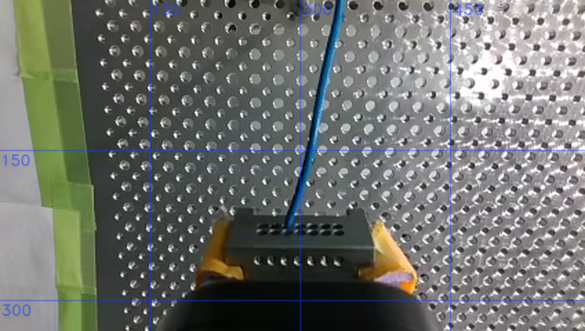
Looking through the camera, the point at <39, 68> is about 0.36 m away.
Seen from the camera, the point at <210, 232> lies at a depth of 0.39 m.
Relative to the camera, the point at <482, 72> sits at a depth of 0.35 m.
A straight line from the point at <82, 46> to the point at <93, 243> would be 0.18 m long.
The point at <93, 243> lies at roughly 0.40 m from the camera.
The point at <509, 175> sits 0.37 m from the camera.
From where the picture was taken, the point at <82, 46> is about 0.35 m away.
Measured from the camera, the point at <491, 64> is 0.34 m away.
